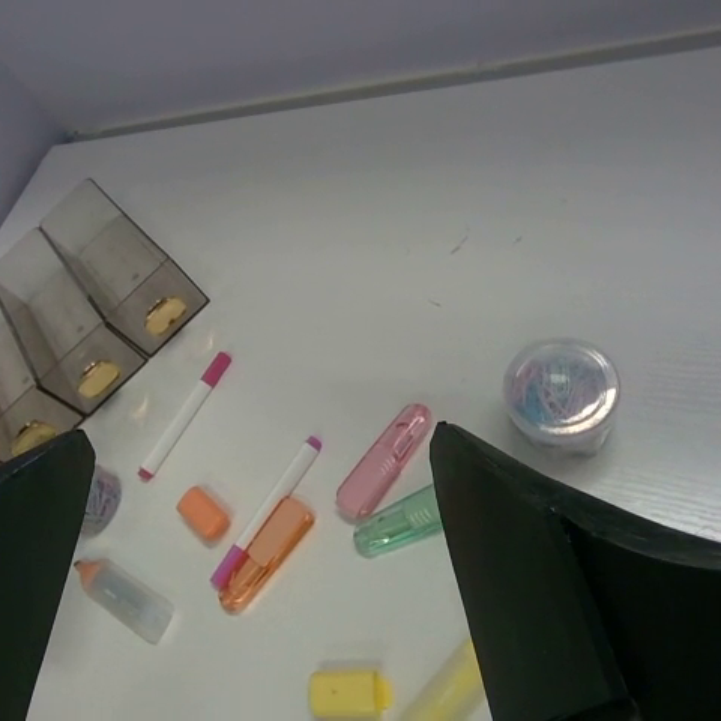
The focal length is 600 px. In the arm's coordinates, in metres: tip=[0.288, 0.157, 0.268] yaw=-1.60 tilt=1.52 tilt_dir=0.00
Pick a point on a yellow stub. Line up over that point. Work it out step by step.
Yellow stub: at (340, 694)
Spot straight below the gripper: (468, 633)
Error right in the image ≈ -0.071 m
Error up in the image ≈ -0.027 m
Image right, in the arm's axes = (cos(yaw), sin(yaw)) = (cos(-1.60), sin(-1.60)) = (-0.029, -1.000)
Image up, in the arm's axes = (-sin(yaw), cos(yaw)) = (1.000, -0.029)
Move = error right * image right + error up * image up = -0.071 * (-0.029, -1.000) + (-0.027) * (1.000, -0.029) = (-0.025, 0.072) m
New position = tip + move = (0.288, 0.157) + (-0.025, 0.072) = (0.263, 0.229) m
Distance to move = sqrt((-0.025)^2 + 0.072^2) = 0.076 m
Lined up already (within 0.02 m)? 0.076 >= 0.02, so no
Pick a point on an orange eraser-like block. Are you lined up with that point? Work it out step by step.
Orange eraser-like block: at (199, 509)
Spot straight below the gripper: (468, 633)
Error right in the image ≈ -0.171 m
Error up in the image ≈ 0.097 m
Image right, in the arm's axes = (cos(yaw), sin(yaw)) = (cos(-1.60), sin(-1.60)) = (-0.029, -1.000)
Image up, in the arm's axes = (-sin(yaw), cos(yaw)) = (1.000, -0.029)
Move = error right * image right + error up * image up = -0.171 * (-0.029, -1.000) + 0.097 * (1.000, -0.029) = (0.102, 0.168) m
New position = tip + move = (0.288, 0.157) + (0.102, 0.168) = (0.390, 0.325) m
Distance to move = sqrt(0.102^2 + 0.168^2) = 0.197 m
Lined up (within 0.02 m)? 0.197 >= 0.02, so no
